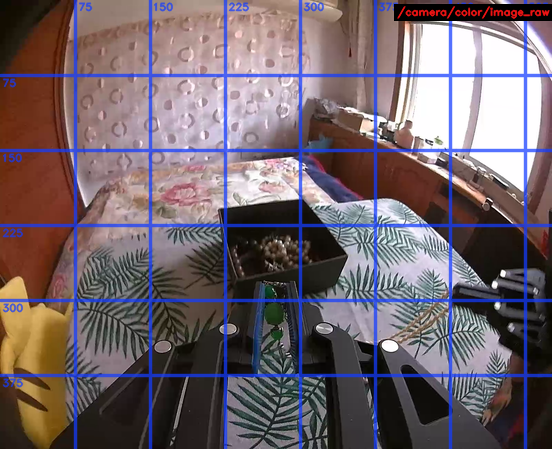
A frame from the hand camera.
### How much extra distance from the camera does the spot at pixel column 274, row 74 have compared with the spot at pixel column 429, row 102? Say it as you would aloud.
thirty-seven centimetres

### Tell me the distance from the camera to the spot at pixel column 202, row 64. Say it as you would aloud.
one hundred thirty-one centimetres

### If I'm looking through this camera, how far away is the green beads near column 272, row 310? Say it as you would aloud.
eleven centimetres

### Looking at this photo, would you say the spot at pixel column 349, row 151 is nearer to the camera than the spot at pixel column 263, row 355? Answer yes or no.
no

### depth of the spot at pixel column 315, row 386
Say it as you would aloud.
sixteen centimetres

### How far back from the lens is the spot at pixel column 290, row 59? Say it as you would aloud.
one hundred fifty-three centimetres

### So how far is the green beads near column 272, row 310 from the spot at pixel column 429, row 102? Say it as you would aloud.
two hundred fourteen centimetres

